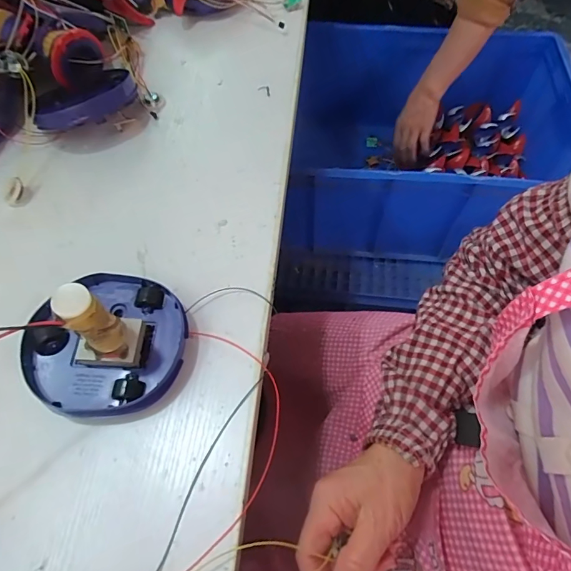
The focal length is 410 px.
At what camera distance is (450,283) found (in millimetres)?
371

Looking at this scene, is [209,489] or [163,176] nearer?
[209,489]

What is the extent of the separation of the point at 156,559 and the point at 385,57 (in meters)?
0.920

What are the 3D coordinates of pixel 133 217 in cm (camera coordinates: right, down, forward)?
(-14.2, -6.5, 39.8)

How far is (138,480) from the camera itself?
0.953ft

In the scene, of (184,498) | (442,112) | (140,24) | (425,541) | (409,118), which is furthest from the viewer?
(442,112)

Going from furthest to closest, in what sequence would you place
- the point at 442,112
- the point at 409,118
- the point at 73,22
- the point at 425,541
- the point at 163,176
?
1. the point at 442,112
2. the point at 409,118
3. the point at 73,22
4. the point at 163,176
5. the point at 425,541

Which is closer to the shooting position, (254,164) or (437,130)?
(254,164)

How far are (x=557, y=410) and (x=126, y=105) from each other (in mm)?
478

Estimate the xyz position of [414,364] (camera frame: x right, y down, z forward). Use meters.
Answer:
(0.113, 0.067, 0.353)

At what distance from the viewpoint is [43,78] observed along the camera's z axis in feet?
1.486

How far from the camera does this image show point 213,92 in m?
0.484

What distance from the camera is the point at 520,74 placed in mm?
810

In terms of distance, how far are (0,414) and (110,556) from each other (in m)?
0.128

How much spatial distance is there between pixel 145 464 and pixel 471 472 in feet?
0.800

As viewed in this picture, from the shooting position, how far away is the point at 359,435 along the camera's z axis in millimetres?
473

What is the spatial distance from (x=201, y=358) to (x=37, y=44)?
38.2 centimetres

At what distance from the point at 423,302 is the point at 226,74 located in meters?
0.355

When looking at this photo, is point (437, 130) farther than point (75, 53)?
Yes

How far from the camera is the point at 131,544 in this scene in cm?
27.2

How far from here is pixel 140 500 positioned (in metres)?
0.285

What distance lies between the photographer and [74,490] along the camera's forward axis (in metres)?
0.289

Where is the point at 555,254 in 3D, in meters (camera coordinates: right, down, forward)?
(0.211, -0.025, 0.309)
